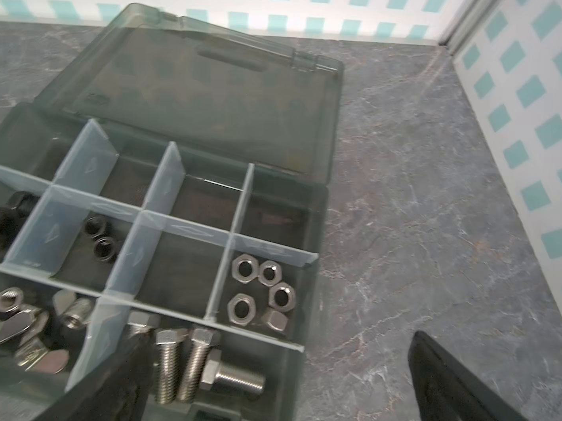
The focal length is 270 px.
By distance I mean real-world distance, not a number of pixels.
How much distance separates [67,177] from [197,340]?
16.5cm

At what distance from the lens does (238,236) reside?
0.215 meters

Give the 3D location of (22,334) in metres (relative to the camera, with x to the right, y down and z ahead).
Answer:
(-0.206, 0.093, 0.215)

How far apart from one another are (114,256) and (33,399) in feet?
0.335

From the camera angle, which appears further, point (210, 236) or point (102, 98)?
point (102, 98)

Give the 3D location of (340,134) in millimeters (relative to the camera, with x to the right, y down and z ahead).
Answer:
(75, -91, 335)

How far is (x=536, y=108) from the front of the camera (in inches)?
13.60

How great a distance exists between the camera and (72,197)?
21.8 centimetres

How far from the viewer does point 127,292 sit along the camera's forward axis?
0.220 m

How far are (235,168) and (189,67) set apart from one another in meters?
0.175

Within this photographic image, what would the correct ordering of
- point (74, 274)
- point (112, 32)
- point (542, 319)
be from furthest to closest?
point (112, 32)
point (542, 319)
point (74, 274)

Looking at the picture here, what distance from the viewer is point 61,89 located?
10.65 inches

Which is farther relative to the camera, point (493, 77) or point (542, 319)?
point (493, 77)

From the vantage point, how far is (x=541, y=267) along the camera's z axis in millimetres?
306

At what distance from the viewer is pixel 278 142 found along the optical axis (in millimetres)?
315

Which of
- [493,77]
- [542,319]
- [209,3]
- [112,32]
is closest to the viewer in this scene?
[542,319]

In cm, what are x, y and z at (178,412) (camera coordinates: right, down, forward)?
(-7.5, 13.8, 20.0)

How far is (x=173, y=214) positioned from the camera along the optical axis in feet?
0.879

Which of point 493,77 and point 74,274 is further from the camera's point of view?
point 493,77

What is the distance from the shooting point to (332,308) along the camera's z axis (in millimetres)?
260

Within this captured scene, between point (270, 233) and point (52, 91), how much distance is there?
0.845 feet

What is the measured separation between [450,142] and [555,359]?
0.798 ft

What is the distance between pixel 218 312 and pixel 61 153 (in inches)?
8.90
